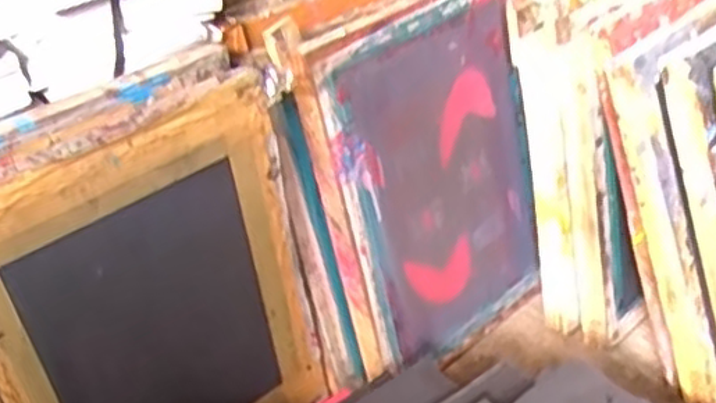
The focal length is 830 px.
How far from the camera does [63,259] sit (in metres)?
0.72

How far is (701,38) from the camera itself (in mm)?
921

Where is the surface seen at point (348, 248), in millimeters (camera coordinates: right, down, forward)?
(-11, 53, 938)

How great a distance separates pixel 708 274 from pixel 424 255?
0.32 meters

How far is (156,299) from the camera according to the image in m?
0.82

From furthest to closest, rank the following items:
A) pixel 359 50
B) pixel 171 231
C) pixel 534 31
1. pixel 534 31
2. pixel 359 50
3. pixel 171 231

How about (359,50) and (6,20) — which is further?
(359,50)

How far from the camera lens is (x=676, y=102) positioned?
89.7 centimetres

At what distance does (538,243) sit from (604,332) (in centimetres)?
14.0

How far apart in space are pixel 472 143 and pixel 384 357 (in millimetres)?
283

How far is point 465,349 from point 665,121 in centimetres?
38.5

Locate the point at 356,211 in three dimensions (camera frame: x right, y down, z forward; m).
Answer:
(-0.002, 0.012, 0.920)

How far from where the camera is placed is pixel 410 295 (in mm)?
1007

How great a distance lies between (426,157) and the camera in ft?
3.24

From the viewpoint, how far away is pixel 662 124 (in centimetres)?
88.7

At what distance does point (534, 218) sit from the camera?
3.635 ft

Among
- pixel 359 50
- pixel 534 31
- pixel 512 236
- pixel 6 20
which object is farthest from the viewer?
pixel 512 236

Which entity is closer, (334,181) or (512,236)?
(334,181)

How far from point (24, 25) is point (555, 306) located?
734 millimetres

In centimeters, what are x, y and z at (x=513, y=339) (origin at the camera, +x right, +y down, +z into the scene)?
(21.2, 18.9, 113.1)

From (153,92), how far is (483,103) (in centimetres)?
43.1

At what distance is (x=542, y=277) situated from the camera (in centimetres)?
109.9
